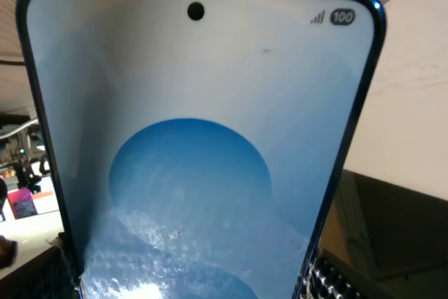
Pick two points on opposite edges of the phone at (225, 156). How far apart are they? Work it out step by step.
True size ~ 7.6 cm
Opposite edges: (48, 156), (345, 156)
Size in pixels = 345 - 48 = 297 px
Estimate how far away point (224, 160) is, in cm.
7.0
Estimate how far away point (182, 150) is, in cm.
7.0
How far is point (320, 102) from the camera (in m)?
0.062
